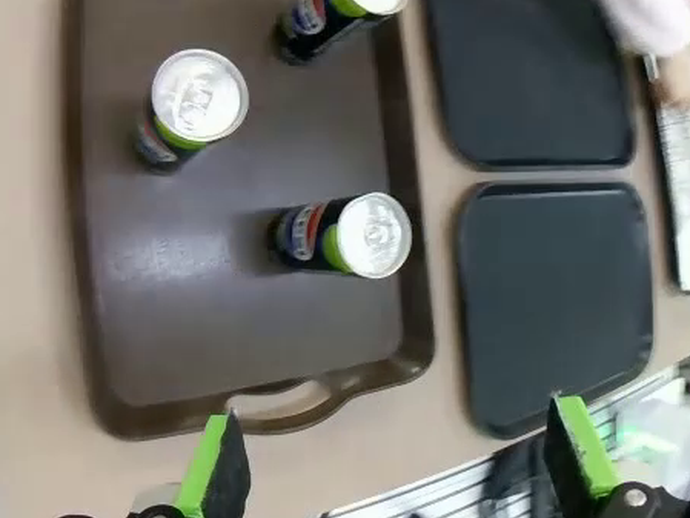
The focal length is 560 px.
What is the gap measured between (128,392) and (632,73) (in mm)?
737

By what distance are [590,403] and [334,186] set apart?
1.361ft

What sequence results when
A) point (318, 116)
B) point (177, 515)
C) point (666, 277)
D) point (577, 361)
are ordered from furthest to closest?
point (666, 277) > point (577, 361) > point (318, 116) > point (177, 515)

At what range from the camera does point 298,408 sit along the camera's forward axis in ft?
1.426

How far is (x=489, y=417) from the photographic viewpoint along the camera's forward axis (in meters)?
0.536

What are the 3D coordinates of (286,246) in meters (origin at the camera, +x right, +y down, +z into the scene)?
(-0.041, -0.009, 0.393)

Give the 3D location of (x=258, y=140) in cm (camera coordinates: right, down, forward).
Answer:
(-6.7, -9.2, 42.3)

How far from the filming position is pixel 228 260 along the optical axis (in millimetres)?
411

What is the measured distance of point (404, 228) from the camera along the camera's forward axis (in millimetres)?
342

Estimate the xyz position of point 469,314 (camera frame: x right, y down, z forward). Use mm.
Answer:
(117, 53, 516)

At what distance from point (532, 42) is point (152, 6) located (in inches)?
16.52

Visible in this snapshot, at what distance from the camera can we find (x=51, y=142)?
0.348 m

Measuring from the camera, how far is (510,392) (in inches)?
21.64

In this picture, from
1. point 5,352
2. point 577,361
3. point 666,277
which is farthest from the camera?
point 666,277

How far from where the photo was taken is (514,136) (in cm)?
55.9

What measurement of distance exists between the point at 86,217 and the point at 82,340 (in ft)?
0.280

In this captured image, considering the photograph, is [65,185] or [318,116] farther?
[318,116]

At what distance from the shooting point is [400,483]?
0.488 m

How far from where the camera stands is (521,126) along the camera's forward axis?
565 mm

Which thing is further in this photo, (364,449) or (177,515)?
(364,449)

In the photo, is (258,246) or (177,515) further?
(258,246)

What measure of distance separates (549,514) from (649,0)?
29.51 inches

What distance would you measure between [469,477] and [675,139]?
1.840ft
